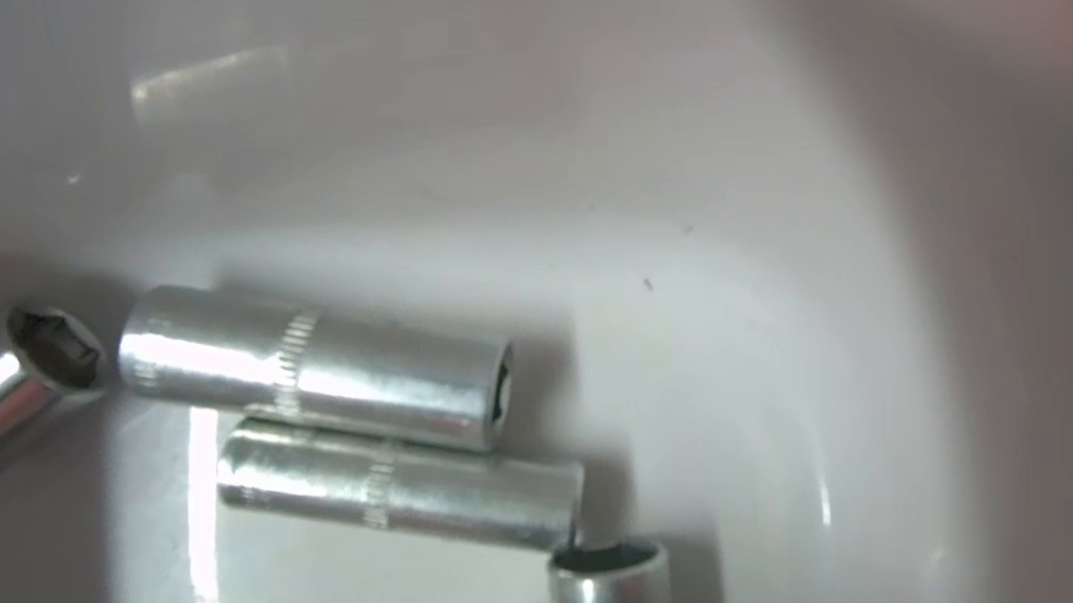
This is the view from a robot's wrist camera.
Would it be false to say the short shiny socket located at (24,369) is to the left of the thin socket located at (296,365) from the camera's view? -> no
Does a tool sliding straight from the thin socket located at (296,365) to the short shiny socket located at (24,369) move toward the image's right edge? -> no
